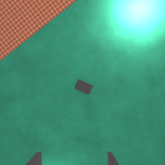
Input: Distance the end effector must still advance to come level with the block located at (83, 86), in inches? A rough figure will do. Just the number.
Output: 11
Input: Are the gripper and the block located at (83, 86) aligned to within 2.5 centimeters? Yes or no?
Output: no
